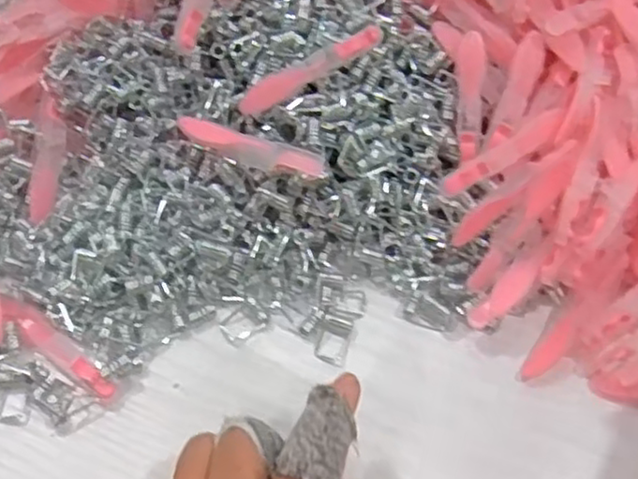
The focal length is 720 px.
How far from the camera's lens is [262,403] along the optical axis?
33.3 centimetres

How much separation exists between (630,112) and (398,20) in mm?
132

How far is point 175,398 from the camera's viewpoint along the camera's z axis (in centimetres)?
33.1

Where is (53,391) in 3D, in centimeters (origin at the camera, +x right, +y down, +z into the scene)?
(-11.9, 6.8, 32.4)

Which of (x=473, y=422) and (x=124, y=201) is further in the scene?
(x=124, y=201)

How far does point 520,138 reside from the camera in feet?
1.19

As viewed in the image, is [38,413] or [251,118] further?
[251,118]

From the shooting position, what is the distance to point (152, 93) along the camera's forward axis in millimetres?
384

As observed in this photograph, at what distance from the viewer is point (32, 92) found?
1.281ft

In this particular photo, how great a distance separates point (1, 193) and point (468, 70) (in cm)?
24.9

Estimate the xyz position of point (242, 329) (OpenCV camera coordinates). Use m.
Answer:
(-0.038, 0.044, 0.351)

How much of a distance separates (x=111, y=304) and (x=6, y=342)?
1.93 inches

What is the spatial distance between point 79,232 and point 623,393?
0.27 meters

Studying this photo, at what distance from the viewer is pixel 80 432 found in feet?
1.05

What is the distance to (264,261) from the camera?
14.06 inches

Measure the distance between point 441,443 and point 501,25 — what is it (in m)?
0.22

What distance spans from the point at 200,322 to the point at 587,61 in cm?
24.0

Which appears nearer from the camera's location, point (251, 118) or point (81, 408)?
point (81, 408)

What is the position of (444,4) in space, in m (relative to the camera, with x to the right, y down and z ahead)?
(0.069, -0.129, 0.393)

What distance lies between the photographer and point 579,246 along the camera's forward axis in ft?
1.11

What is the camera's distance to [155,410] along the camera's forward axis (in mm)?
328
